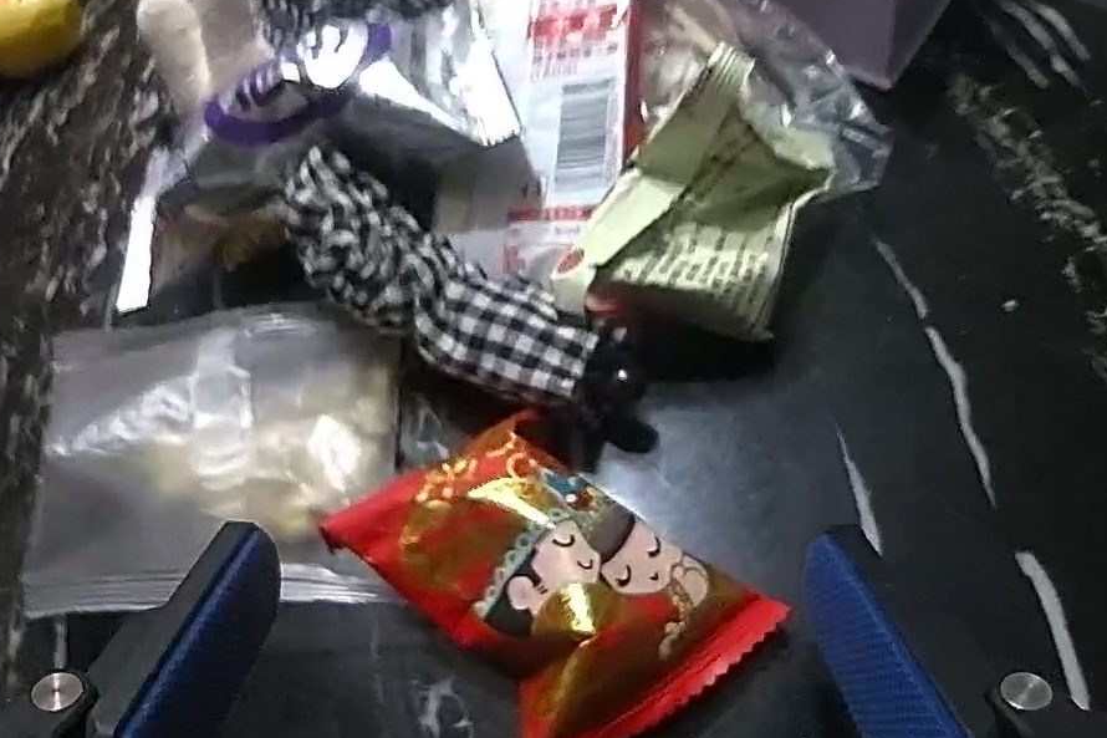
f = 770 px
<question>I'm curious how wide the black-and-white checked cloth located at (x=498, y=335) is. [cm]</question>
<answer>I'd estimate 2.2 centimeters.</answer>
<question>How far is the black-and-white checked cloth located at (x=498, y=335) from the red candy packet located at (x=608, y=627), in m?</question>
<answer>0.065 meters or so.</answer>
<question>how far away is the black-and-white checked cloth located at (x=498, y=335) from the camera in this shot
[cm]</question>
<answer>I'd estimate 15.4 centimeters.</answer>
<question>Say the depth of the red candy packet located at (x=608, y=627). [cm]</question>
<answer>Estimated at 11.1 centimeters.</answer>
